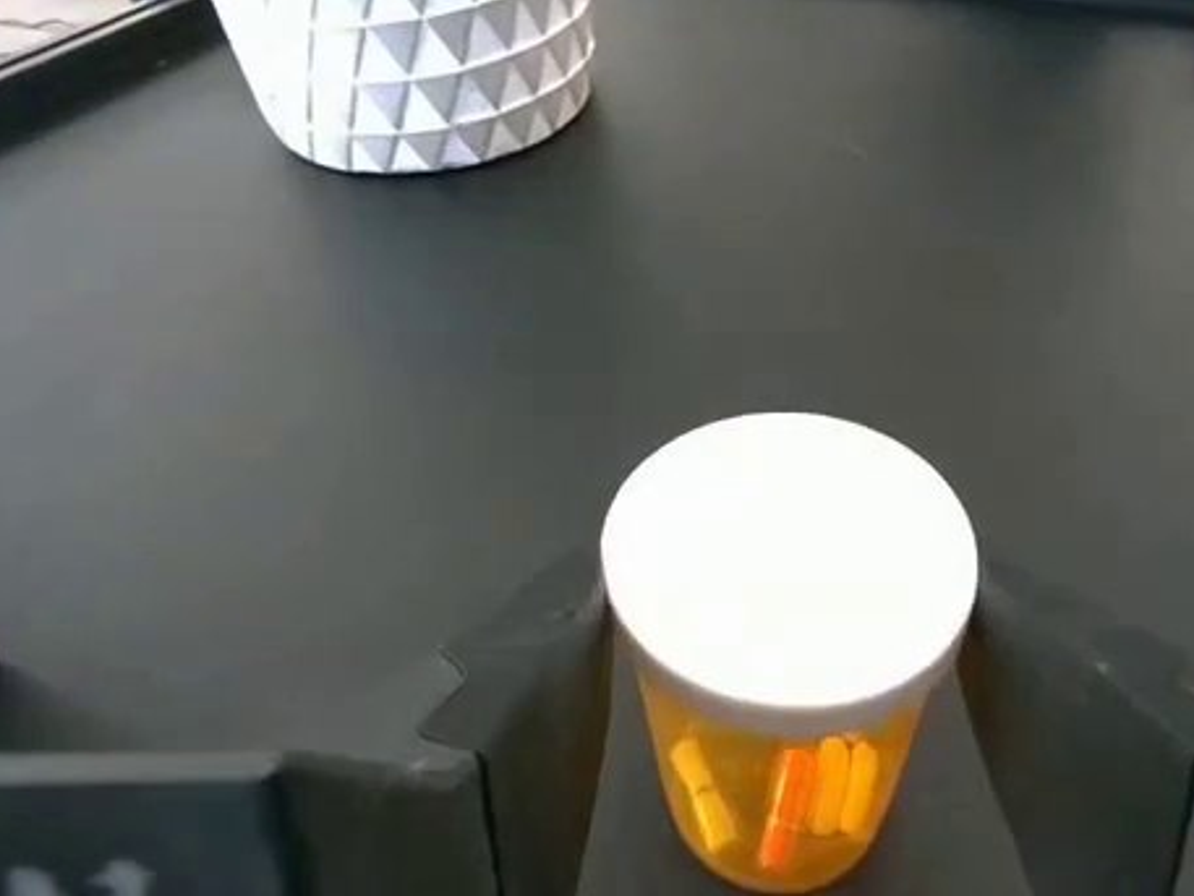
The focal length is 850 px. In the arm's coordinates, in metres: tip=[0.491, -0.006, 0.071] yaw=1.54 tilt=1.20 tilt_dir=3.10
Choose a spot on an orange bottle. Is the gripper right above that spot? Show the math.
Orange bottle: pixel (785, 641)
Where the gripper would land: (785, 581)
Offset right in the image ≈ -0.002 m
Offset up in the image ≈ -0.017 m
Image right, in the arm's axes = (cos(yaw), sin(yaw)) = (cos(1.54), sin(1.54)) = (0.031, 1.000)
Image up, in the arm's axes = (-sin(yaw), cos(yaw)) = (-1.000, 0.031)
Move = offset right × image right + offset up × image up = -0.002 × (0.031, 1.000) + (-0.017) × (-1.000, 0.031) = (0.017, -0.003) m
New position = tip + move = (0.491, -0.006) + (0.017, -0.003) = (0.508, -0.009) m
Length of the move = √(0.017² + (-0.003)²) = 0.017 m
Lined up (within 0.02 m)? 0.017 < 0.02, so yes
